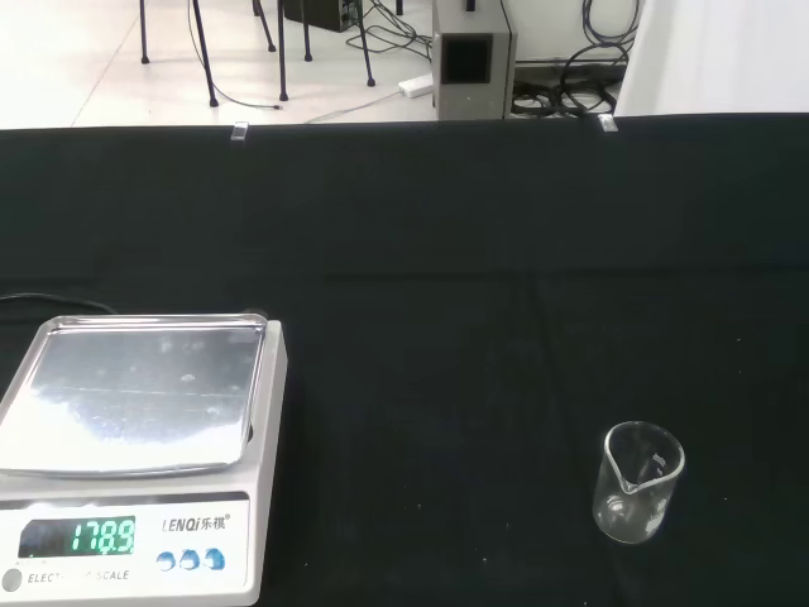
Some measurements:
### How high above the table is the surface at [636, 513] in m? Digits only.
0.037

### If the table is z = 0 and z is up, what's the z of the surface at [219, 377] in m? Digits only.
0.071

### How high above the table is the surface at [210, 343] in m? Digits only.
0.070

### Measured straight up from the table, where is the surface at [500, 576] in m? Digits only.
0.000

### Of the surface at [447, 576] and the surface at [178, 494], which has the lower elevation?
surface at [447, 576]

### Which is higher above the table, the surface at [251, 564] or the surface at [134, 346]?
surface at [134, 346]

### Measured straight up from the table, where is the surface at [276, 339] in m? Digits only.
0.051

